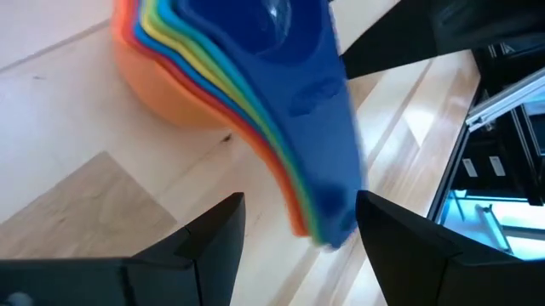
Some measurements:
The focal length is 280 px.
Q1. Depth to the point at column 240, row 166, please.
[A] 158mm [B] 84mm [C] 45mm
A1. [A]

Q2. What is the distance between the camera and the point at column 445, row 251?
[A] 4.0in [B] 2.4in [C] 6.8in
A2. [B]

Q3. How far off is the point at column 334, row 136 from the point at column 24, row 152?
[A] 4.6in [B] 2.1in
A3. [A]

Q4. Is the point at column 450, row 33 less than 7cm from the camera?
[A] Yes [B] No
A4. [B]

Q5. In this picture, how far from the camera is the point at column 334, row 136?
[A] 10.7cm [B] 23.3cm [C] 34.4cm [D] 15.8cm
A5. [A]

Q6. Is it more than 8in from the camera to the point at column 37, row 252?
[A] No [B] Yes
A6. [A]

